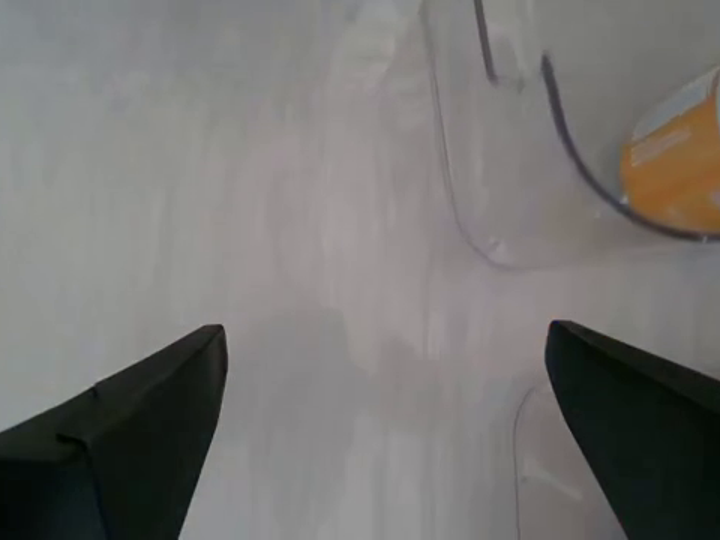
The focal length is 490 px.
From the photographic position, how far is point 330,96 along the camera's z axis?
220mm

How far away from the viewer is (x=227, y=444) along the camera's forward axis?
0.636ft

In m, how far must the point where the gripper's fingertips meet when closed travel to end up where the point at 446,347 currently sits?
0.105

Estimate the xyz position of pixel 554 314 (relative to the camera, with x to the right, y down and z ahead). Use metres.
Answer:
(0.085, 0.019, 0.217)

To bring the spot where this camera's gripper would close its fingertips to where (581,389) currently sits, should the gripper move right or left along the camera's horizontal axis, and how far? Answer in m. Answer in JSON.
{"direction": "right", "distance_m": 0.036}

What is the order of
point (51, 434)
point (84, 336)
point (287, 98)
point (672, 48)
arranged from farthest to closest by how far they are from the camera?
point (672, 48), point (287, 98), point (84, 336), point (51, 434)

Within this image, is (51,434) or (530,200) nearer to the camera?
(51,434)

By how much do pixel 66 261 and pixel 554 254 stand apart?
0.688 ft

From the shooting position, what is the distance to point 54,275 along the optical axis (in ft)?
0.643

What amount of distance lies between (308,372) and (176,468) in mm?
122

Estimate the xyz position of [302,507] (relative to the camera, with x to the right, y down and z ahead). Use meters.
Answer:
(-0.023, 0.095, 0.194)

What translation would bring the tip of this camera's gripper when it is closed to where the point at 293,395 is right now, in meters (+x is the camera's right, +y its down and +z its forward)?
(-0.034, 0.033, 0.090)

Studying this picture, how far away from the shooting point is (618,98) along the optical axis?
0.236 m

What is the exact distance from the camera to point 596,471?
0.300ft

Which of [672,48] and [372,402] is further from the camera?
[672,48]

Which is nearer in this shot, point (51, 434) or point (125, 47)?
point (51, 434)

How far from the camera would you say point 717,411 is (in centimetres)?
6.9

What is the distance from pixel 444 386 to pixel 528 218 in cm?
8.4

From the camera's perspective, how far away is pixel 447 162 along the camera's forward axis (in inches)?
8.73

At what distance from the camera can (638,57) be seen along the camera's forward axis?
0.789 ft

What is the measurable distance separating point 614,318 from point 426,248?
9.0cm

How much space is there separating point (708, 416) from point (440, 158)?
16.9 cm

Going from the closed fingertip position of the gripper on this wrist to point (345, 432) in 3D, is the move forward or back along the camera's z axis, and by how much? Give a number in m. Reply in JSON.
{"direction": "forward", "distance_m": 0.090}

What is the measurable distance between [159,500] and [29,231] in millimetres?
170

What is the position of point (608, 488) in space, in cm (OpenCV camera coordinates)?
(4.4, 3.9, 8.8)

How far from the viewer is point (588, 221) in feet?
0.739

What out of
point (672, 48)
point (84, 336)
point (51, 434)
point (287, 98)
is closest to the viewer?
point (51, 434)
